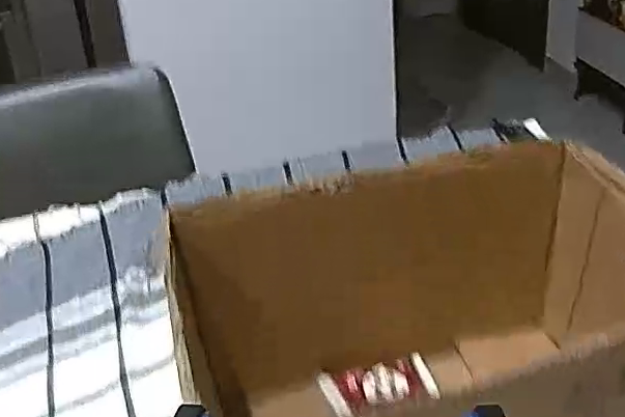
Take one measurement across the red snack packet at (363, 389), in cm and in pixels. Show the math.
Physical span: about 6.6 cm
Edge pixels: (326, 398), (431, 375)
Apparent span = sqrt((431 - 326)^2 + (398 - 375)^2) = 107 px
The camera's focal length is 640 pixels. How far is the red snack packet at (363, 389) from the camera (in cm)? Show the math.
Depth = focal length * physical span / apparent span = 640 * 6.6 / 107 = 39.5 cm
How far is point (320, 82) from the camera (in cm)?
141.5
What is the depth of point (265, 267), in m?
0.333
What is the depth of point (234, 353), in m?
0.364
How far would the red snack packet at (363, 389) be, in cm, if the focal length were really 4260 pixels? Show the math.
Depth = focal length * physical span / apparent span = 4260 * 6.6 / 107 = 262.8 cm
